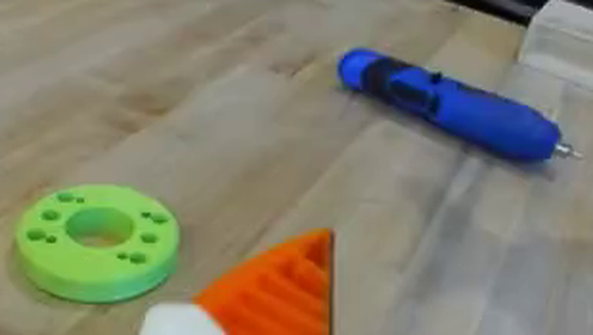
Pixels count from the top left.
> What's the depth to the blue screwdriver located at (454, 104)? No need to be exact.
24 inches
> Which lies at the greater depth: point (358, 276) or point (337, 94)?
point (337, 94)
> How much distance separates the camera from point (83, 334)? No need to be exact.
14 inches
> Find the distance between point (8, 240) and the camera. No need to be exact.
17 inches
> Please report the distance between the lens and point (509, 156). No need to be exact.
24 inches
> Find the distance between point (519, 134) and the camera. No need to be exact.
23 inches
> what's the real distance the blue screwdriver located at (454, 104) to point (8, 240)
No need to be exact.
15 inches
